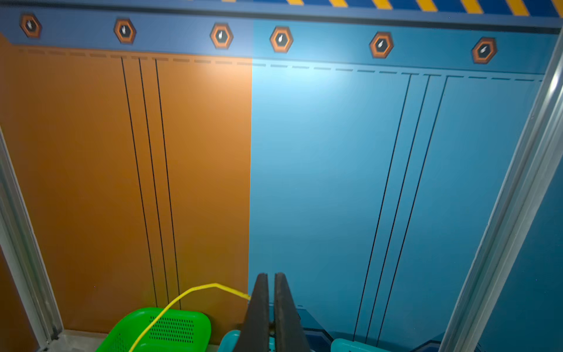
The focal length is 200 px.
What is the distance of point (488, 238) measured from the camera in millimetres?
474

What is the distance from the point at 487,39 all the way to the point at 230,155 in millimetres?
559

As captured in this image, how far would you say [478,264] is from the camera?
49.4cm

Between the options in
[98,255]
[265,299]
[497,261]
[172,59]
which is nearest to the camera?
[265,299]

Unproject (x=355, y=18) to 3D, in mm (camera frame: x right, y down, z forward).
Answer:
(155, -277, 381)

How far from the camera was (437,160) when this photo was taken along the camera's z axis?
446 mm

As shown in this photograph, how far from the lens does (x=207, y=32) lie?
39.9cm

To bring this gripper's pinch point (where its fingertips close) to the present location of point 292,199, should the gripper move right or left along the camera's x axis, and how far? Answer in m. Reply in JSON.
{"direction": "right", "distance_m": 0.041}

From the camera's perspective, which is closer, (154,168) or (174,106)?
(174,106)

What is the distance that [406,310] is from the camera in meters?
0.565

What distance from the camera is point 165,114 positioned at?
44.8 cm

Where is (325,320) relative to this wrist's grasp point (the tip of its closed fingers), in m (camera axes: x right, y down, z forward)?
(0.149, 0.363, 0.496)

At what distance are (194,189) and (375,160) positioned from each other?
43.9cm

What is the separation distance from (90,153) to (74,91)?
0.438ft

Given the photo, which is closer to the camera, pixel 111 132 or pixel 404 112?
pixel 404 112

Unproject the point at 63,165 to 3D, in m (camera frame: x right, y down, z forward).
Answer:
(-0.527, -0.016, 0.491)

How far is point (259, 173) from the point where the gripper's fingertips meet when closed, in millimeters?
387

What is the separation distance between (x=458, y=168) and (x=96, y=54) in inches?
32.60

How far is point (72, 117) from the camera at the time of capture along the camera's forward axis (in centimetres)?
45.7

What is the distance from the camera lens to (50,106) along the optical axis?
0.453 m

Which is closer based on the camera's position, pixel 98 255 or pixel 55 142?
pixel 55 142

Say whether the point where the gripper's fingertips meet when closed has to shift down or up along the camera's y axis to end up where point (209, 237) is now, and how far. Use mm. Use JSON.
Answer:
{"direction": "down", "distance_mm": 114}

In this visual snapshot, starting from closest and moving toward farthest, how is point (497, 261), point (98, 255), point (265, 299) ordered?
point (265, 299), point (497, 261), point (98, 255)

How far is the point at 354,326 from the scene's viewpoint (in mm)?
592

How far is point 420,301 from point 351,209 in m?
0.337

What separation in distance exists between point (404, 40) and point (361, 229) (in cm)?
39.7

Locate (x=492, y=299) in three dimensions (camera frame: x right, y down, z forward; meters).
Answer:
(0.521, 0.285, 0.472)
